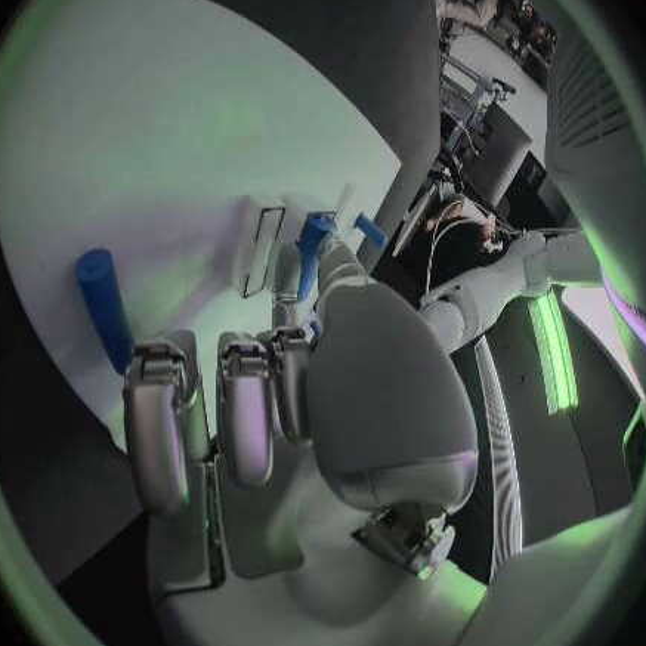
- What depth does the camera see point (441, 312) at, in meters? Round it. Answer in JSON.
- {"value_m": 0.32}
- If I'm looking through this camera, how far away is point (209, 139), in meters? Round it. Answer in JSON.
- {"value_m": 0.06}
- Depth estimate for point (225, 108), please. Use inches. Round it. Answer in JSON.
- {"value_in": 2}
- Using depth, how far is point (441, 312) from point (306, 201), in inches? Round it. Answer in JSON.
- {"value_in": 11}
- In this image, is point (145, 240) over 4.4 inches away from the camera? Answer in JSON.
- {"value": false}
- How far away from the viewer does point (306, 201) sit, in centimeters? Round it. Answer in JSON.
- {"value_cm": 14}
